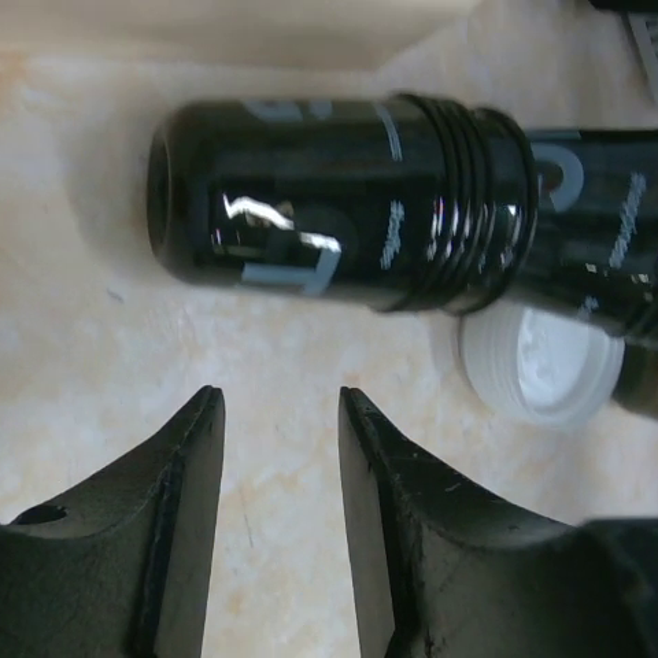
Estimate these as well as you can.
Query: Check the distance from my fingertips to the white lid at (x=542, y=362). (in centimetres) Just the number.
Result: 22.2
